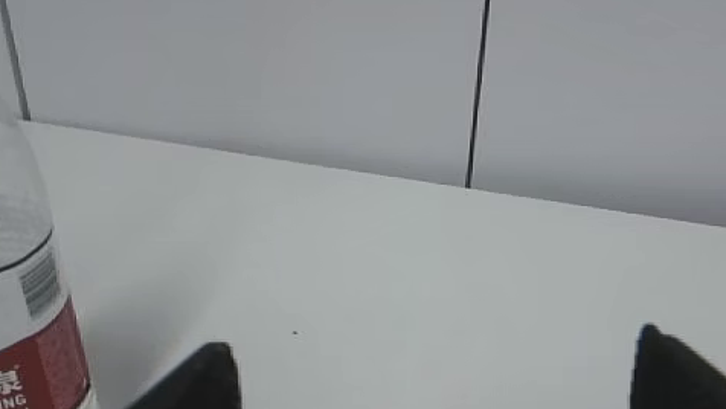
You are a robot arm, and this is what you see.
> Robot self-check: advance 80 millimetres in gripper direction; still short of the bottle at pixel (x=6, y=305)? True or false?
true
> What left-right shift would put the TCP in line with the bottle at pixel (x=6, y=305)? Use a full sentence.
To line the gripper up with the bottle at pixel (x=6, y=305), it needs to move 16.8 centimetres to the left.
